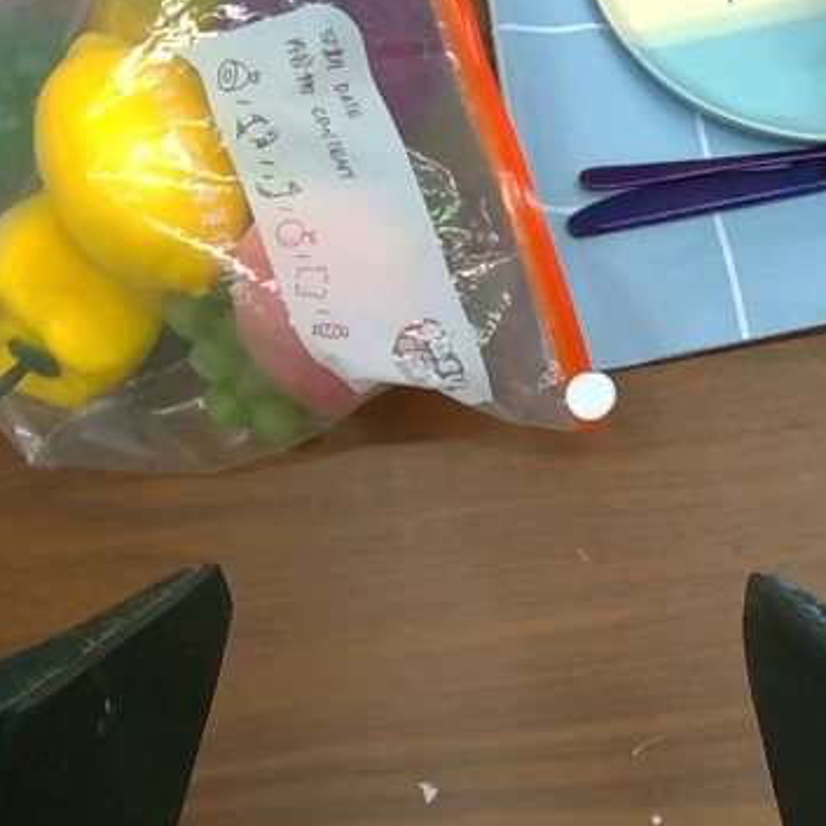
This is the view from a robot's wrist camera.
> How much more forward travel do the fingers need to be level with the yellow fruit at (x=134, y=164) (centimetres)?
Approx. 17.2 centimetres.
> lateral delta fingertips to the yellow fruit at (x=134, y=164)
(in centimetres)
Roughly 11.5 centimetres to the left for the yellow fruit at (x=134, y=164).
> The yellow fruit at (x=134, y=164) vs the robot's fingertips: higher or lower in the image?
The yellow fruit at (x=134, y=164) is higher in the image.
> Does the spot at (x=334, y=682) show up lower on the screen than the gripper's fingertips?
Yes.
